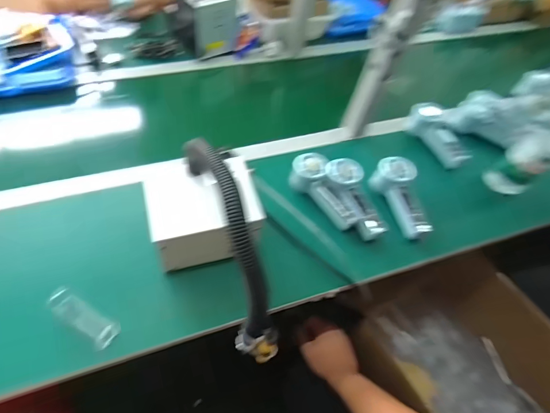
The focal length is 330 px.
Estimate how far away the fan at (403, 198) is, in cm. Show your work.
Opposite edges: (380, 159), (431, 232)
Actual span ≈ 16.4 cm
Span in pixels = sqrt((431 - 380)^2 + (232 - 159)^2) = 89 px
Distance = focal length * actual span / span in pixels = 330 * 16.4 / 89 = 60.8 cm
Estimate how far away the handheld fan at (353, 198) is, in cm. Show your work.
Opposite edges: (337, 158), (371, 241)
Actual span ≈ 15.8 cm
Span in pixels = sqrt((371 - 337)^2 + (241 - 158)^2) = 90 px
Distance = focal length * actual span / span in pixels = 330 * 15.8 / 90 = 57.9 cm
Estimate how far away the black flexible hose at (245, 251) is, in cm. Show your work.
Opposite edges: (203, 138), (264, 362)
Actual span ≈ 30.8 cm
Span in pixels = sqrt((264 - 203)^2 + (362 - 138)^2) = 232 px
Distance = focal length * actual span / span in pixels = 330 * 30.8 / 232 = 43.8 cm
